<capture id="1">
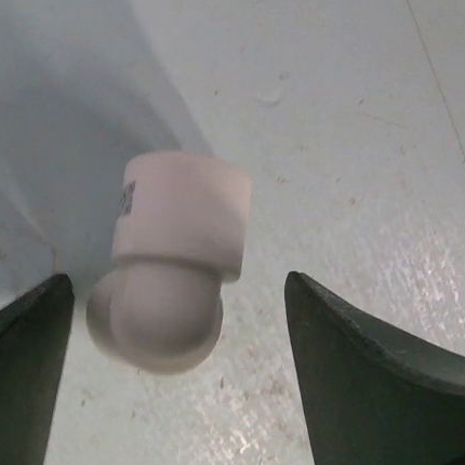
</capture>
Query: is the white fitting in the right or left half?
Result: left
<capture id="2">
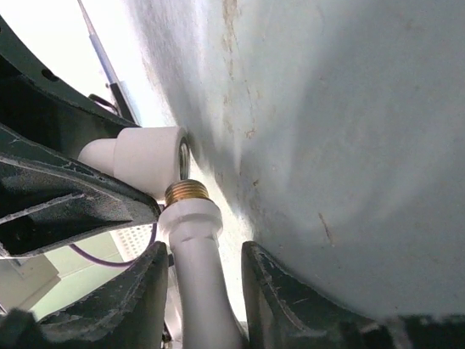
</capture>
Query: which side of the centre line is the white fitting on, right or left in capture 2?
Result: left
